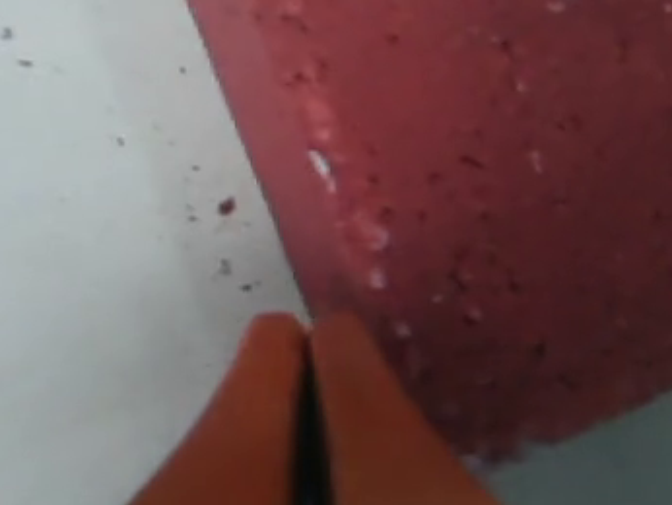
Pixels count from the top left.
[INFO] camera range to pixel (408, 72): 13.0 cm
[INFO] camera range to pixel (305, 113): 12.8 cm
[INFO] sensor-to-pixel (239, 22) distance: 13.6 cm
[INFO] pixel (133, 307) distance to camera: 16.7 cm
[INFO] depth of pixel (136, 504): 7.9 cm
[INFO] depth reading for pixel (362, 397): 9.6 cm
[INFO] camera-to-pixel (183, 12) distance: 17.4 cm
